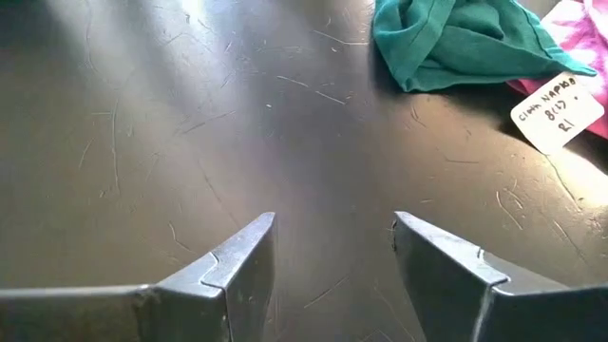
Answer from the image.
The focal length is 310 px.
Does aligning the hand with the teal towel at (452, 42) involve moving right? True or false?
true

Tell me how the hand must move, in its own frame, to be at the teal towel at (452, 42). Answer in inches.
3.1 in right, 2.5 in up and 4.5 in forward.

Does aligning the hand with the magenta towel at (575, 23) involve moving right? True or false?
true

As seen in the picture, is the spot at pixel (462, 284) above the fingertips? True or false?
False.

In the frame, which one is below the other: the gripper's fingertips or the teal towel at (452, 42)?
The gripper's fingertips.

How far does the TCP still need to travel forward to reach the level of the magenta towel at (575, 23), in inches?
6.2 in forward.

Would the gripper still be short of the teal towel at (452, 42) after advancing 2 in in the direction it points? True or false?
true

